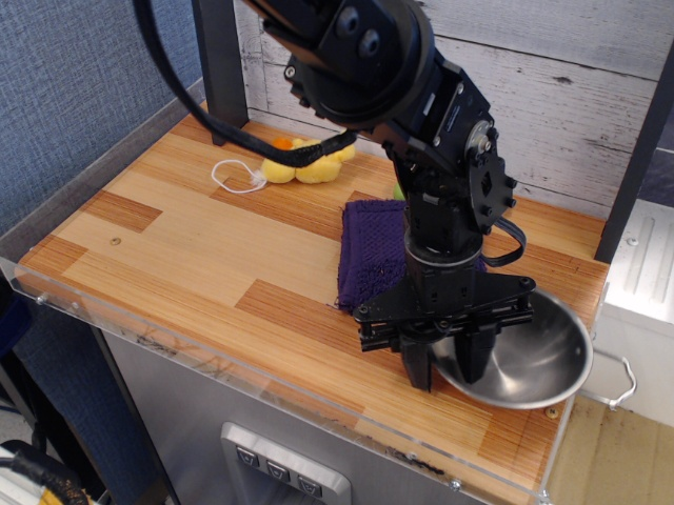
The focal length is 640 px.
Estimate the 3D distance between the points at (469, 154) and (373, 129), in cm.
4.7
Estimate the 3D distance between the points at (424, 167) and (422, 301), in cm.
8.9
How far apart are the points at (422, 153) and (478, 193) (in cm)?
5.1
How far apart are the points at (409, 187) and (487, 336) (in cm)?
10.8
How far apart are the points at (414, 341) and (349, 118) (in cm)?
17.6
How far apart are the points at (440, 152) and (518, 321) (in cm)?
15.6
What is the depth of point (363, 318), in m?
0.353
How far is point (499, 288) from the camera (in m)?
0.357
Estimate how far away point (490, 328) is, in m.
0.358
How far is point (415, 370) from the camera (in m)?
0.374
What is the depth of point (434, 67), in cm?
23.6
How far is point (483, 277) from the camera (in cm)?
36.5
